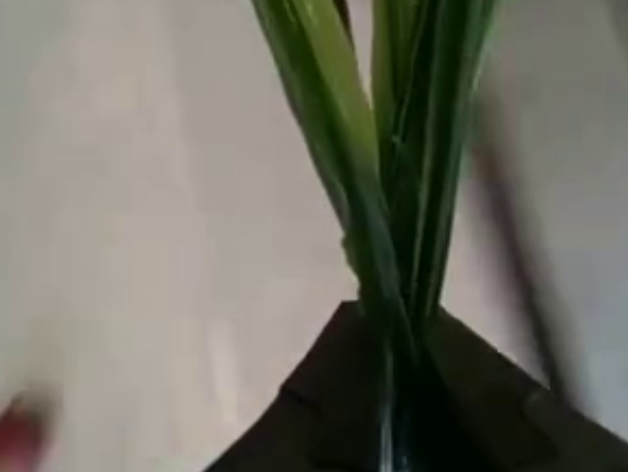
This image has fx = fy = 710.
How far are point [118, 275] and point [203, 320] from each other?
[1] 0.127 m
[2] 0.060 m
2
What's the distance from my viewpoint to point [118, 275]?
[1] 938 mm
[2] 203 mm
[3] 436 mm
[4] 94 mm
3
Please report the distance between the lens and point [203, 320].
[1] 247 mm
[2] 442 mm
2
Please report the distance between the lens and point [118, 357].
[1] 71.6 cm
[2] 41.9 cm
2
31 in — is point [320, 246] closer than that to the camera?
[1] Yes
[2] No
1
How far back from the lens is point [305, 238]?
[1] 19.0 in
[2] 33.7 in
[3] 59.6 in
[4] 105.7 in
1
